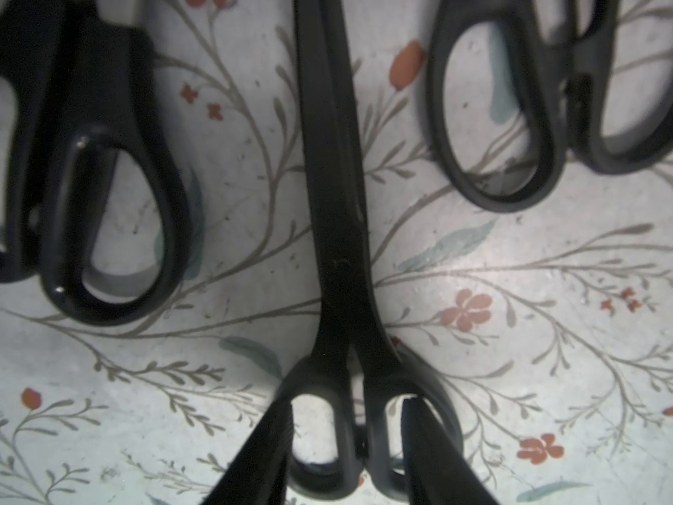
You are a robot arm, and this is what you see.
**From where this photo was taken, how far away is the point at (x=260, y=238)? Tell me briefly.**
Close to 8.2 cm.

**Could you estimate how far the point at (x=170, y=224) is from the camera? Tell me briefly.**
7.0 cm or so.

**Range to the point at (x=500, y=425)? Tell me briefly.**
It's about 10.7 cm away.

